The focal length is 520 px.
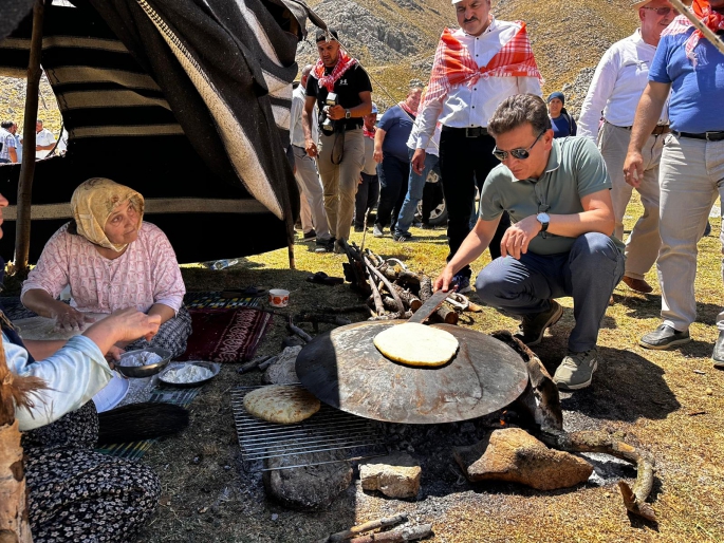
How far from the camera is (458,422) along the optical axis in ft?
7.93

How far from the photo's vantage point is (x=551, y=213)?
3076 millimetres

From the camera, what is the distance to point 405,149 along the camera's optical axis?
769 cm

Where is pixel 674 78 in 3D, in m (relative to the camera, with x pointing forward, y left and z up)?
(3.34, -1.99, 1.23)

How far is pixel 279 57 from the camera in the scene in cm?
358

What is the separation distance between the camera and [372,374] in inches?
94.3

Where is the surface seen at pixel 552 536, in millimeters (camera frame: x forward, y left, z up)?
(1940, -703, -979)

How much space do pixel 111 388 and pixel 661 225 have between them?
3.52m

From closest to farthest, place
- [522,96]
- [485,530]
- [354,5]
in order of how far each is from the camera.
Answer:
[485,530] < [522,96] < [354,5]

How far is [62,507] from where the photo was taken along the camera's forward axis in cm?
168

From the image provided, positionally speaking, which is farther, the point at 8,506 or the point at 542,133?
the point at 542,133

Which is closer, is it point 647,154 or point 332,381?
point 332,381

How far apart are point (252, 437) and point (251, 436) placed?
1cm

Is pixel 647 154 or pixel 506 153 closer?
pixel 506 153

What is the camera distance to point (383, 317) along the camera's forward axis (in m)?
3.72

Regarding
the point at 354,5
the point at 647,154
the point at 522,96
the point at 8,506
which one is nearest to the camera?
the point at 8,506

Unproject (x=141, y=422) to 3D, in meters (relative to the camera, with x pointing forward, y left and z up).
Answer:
(2.57, 1.08, -0.74)

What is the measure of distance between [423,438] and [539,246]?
147 cm

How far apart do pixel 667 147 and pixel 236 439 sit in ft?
10.4

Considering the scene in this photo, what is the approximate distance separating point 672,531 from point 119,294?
9.92 feet

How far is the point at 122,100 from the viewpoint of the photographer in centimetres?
453

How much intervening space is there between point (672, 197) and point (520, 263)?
43.0 inches

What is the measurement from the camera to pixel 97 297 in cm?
320
